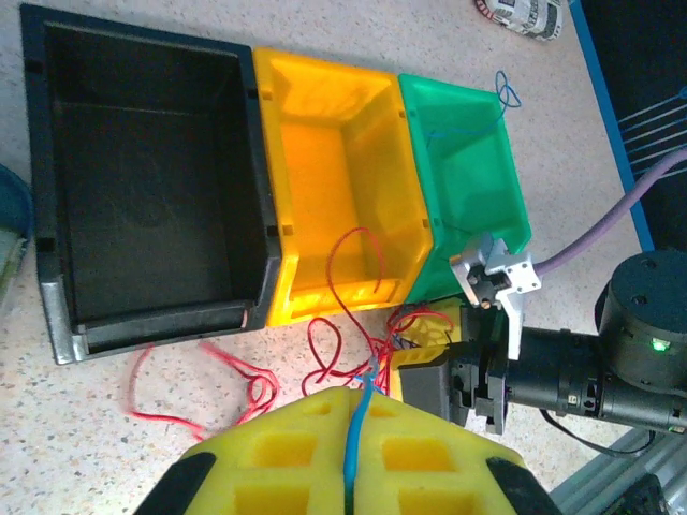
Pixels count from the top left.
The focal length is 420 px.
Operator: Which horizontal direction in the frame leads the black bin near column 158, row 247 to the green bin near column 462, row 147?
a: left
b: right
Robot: b
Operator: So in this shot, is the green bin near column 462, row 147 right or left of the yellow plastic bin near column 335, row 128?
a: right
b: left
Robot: a
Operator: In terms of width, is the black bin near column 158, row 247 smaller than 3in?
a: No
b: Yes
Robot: a
